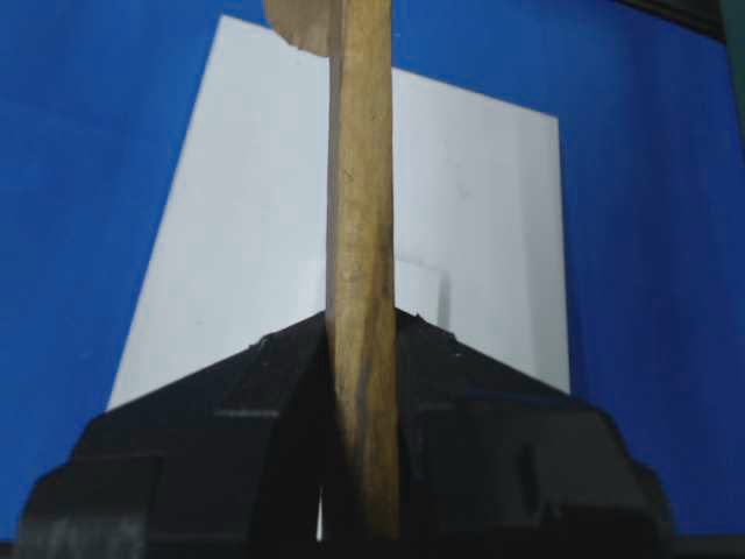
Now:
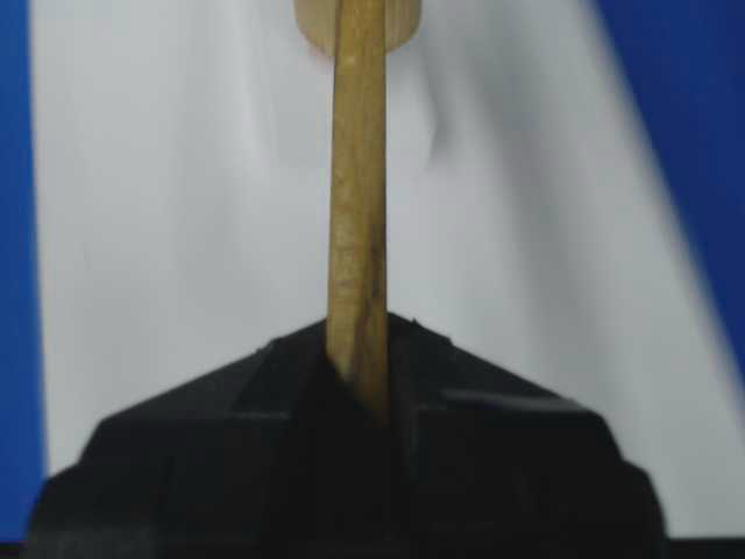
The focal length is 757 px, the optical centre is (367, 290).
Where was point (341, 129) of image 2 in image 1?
moved
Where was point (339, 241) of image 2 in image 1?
moved
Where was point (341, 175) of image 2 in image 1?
moved
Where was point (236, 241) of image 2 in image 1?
out of view
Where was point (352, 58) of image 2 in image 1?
moved
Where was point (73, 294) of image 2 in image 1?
out of view
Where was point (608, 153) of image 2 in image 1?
out of view
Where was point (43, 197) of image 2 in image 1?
out of view
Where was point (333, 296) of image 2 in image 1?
moved
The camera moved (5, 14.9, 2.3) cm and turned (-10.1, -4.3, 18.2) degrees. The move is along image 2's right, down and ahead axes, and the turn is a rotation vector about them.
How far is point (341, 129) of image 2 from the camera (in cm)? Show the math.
In image 1: it moved, so can't triangulate
Estimated depth ≈ 14.2 cm
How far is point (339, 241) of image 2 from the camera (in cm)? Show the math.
In image 1: it moved, so can't triangulate
Estimated depth ≈ 13.5 cm
